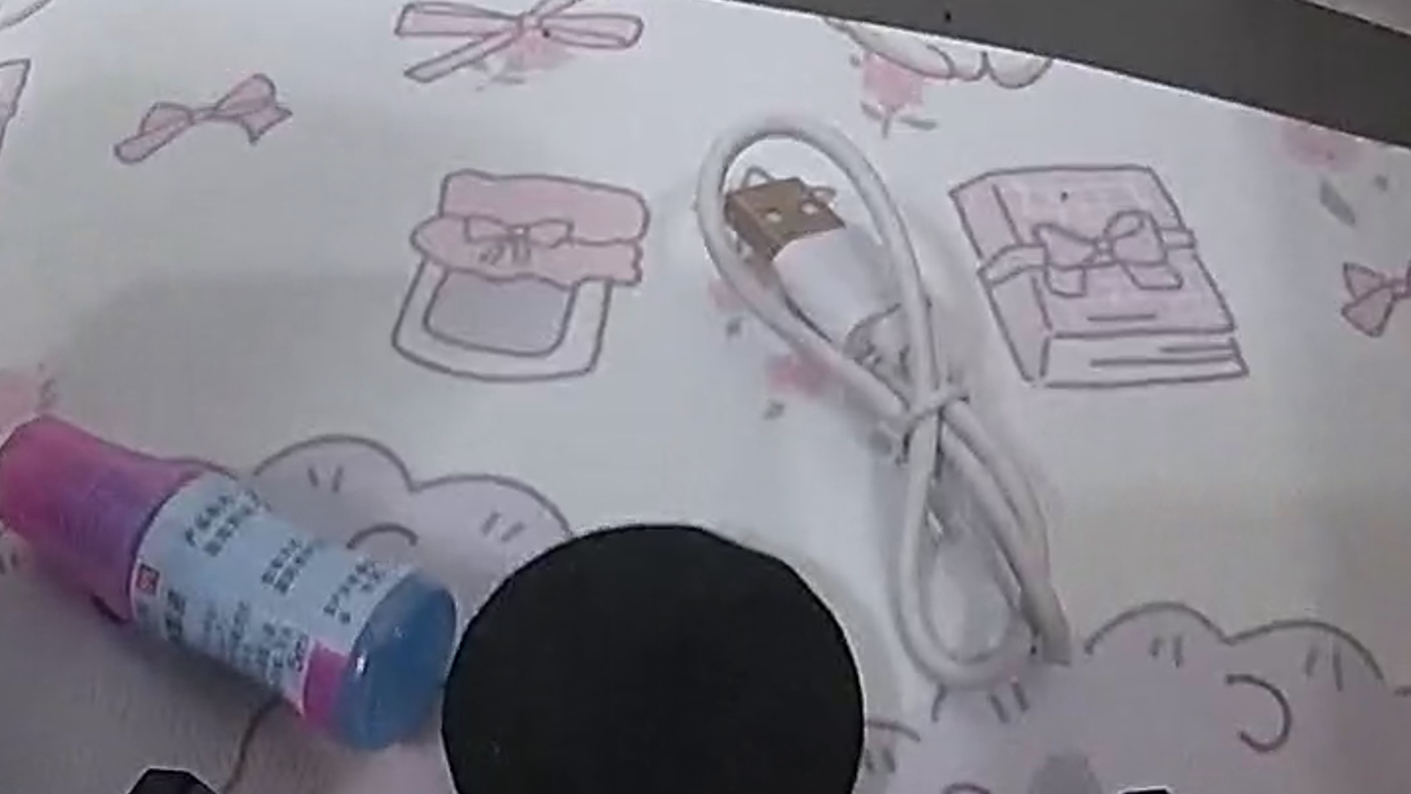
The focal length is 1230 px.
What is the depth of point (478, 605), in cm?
13.3
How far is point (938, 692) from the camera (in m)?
0.13
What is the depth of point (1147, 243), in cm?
16.3
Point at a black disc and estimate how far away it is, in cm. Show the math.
Position in the image: (658, 696)
Opposite edges: (443, 719), (861, 719)
Size in pixels = 861 - 443 = 418 px
True size: about 4.1 cm
Distance from the camera = focal length * true size / size in pixels = 1230 * 4.1 / 418 = 12.1 cm
